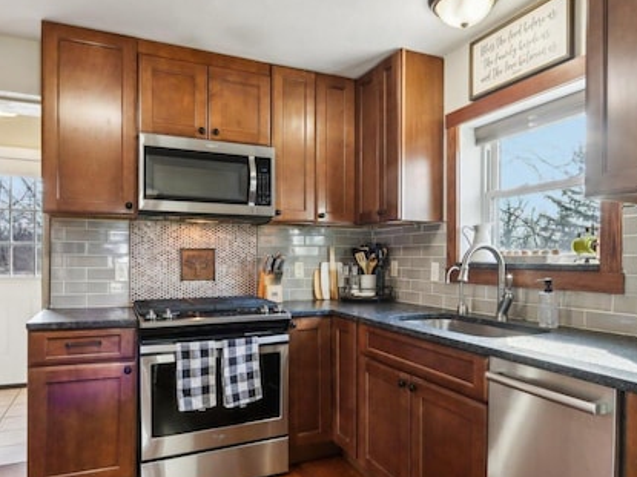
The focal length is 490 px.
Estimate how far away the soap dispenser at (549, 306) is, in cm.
204.7
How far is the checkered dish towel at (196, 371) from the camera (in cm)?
238.3
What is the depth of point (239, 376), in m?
2.482
